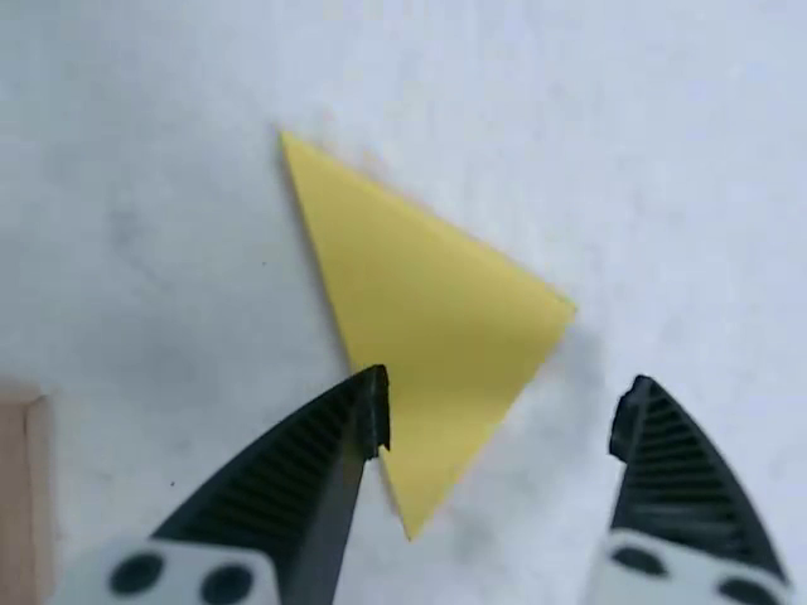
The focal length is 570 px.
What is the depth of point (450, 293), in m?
0.124
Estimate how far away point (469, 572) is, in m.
0.149
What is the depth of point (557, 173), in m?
0.123
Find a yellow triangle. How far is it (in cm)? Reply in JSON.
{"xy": [433, 305], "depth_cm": 12.4}
